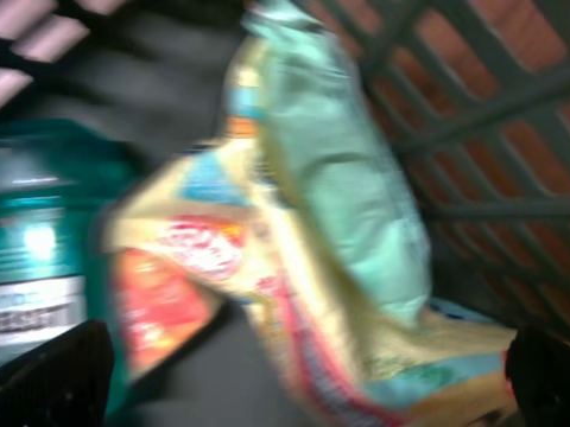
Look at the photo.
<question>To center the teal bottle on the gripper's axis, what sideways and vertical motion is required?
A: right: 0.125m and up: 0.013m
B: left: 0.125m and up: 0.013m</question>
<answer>B</answer>
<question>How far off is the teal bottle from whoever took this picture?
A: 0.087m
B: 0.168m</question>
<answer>B</answer>
